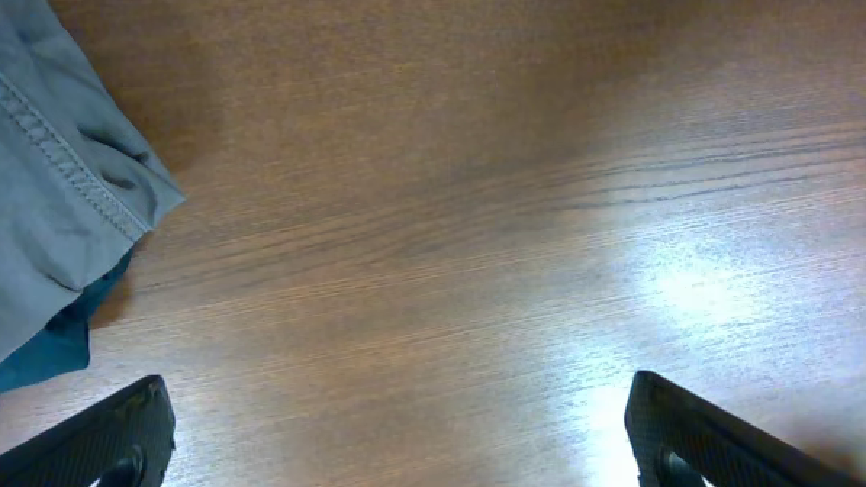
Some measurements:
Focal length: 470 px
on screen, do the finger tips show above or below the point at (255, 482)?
Above.
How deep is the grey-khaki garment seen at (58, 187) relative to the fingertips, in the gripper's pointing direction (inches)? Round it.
5 inches.
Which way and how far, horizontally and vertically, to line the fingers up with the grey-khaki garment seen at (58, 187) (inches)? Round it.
Left by 6 inches, up by 0 inches.
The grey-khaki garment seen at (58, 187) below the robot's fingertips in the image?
No.
